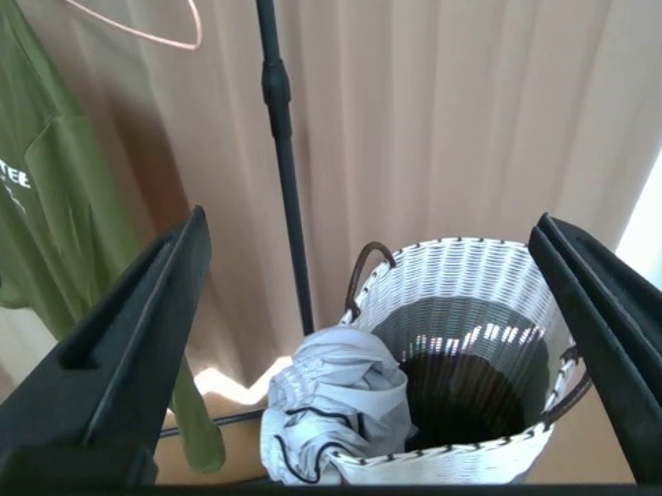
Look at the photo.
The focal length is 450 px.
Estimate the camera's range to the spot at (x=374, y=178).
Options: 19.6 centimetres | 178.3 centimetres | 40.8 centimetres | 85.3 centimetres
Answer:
85.3 centimetres
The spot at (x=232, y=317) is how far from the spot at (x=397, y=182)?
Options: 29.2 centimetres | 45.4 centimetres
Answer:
45.4 centimetres
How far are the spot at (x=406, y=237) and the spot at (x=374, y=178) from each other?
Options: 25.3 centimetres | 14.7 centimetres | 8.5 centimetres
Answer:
14.7 centimetres
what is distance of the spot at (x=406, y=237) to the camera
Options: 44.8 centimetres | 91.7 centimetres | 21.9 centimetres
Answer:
91.7 centimetres
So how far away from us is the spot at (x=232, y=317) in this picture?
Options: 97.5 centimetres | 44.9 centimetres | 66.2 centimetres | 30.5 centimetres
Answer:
97.5 centimetres
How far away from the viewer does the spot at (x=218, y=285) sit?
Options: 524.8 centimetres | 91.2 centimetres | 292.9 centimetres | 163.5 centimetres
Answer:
91.2 centimetres
